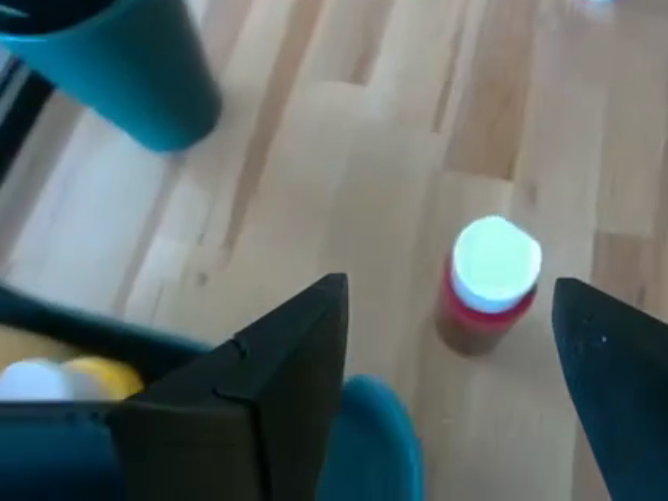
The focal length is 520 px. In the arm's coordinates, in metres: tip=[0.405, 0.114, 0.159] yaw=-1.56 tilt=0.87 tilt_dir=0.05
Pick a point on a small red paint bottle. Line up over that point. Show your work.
Small red paint bottle: pixel (489, 293)
Where the gripper would land: (445, 415)
Offset right in the picture ≈ 0.012 m
Offset up in the picture ≈ 0.018 m
Picture right, in the arm's axes = (cos(yaw), sin(yaw)) = (cos(-1.56), sin(-1.56)) = (0.011, -1.000)
Picture up, in the arm's axes = (-sin(yaw), cos(yaw)) = (1.000, 0.011)
Move = offset right · picture right + offset up · picture up = 0.012 · (0.011, -1.000) + 0.018 · (1.000, 0.011) = (0.018, -0.012) m
Goal = tip + move = (0.405, 0.114) + (0.018, -0.012) = (0.423, 0.102) m
Distance to move = √(0.018² + (-0.012)²) = 0.022 m
Already lined up (within 0.02 m)? 0.022 ≥ 0.02, so no
